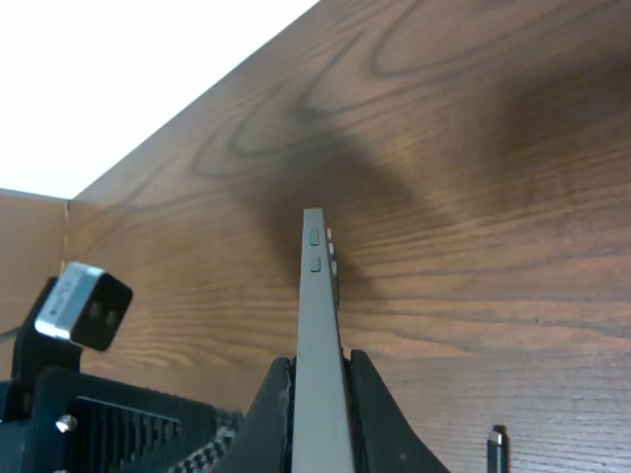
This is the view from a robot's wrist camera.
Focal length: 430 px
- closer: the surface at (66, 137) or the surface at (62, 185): the surface at (66, 137)
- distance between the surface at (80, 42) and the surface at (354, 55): 30.3 cm
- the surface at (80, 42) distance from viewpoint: 45.6 cm
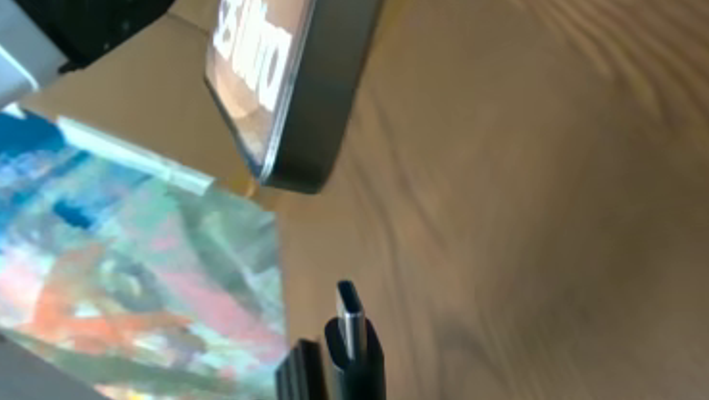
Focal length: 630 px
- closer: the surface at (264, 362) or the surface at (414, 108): the surface at (414, 108)
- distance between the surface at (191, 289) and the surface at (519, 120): 74.6 cm
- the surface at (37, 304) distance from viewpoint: 106.1 cm
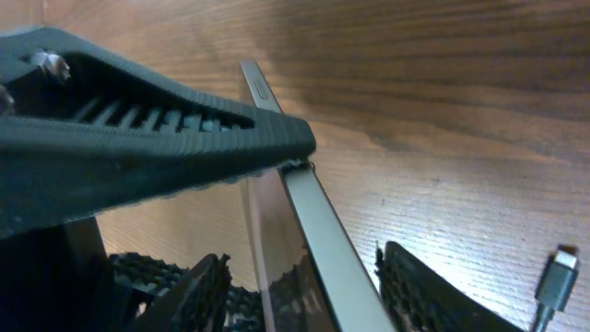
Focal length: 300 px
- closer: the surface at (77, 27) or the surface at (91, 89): the surface at (91, 89)
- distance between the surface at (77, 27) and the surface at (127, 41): 20.3 cm
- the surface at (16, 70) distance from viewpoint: 6.4 cm
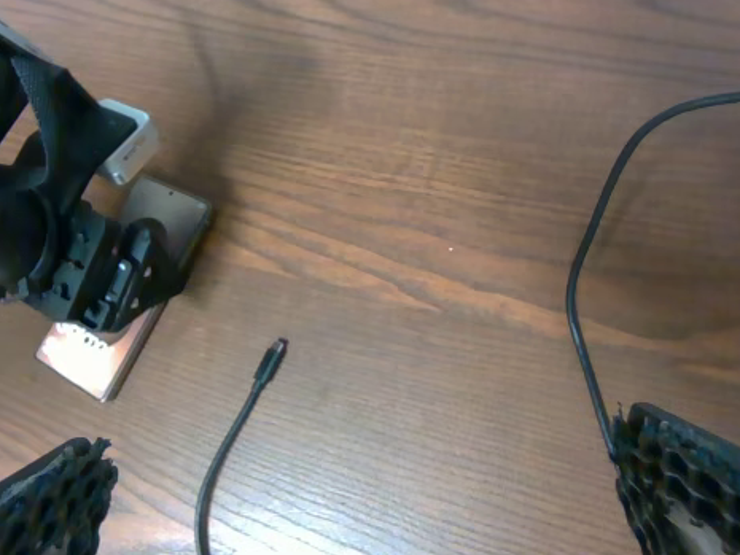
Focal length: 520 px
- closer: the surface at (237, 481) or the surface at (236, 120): the surface at (237, 481)
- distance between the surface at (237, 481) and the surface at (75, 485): 26.5 cm
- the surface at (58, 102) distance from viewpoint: 25.1 cm
